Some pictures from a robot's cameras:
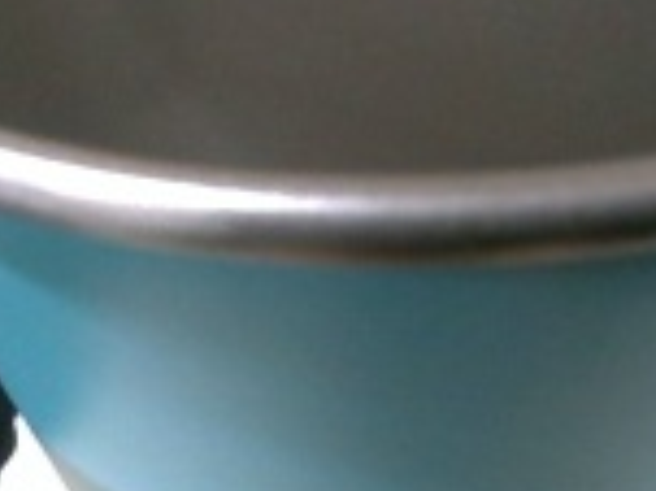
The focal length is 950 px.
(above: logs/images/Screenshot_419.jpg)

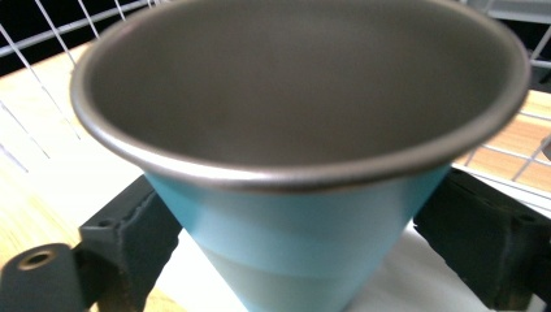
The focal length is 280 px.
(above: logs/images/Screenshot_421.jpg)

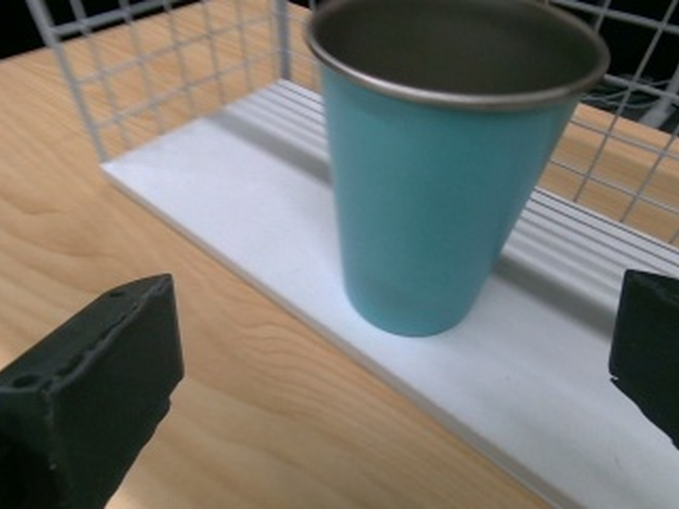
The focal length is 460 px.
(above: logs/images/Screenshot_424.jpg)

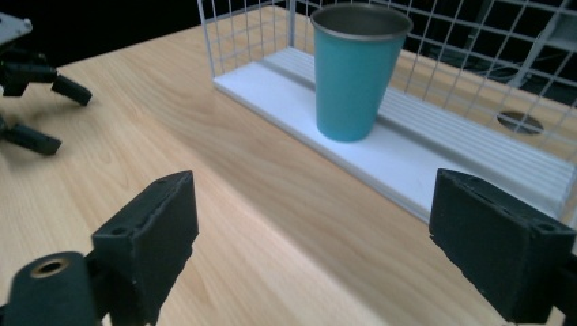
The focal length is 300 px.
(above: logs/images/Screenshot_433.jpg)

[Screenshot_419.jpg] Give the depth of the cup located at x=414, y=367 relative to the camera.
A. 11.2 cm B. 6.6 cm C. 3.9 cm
C
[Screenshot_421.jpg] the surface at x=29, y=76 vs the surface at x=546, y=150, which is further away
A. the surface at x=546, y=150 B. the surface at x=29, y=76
B
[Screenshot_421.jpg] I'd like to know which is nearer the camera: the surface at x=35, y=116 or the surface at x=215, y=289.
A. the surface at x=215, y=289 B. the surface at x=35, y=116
A
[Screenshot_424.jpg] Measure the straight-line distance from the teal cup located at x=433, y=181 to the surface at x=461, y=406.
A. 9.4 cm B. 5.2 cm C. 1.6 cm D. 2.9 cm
A
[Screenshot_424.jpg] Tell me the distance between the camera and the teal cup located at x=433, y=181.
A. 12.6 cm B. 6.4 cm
A
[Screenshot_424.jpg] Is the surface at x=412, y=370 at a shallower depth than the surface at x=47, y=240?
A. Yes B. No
A
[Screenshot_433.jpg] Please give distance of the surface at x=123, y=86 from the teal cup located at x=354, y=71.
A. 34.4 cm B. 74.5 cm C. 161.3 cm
A
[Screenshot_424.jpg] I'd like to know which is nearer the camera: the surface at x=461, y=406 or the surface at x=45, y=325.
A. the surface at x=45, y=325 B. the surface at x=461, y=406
B
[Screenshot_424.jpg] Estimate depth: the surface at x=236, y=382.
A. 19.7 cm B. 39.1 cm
A
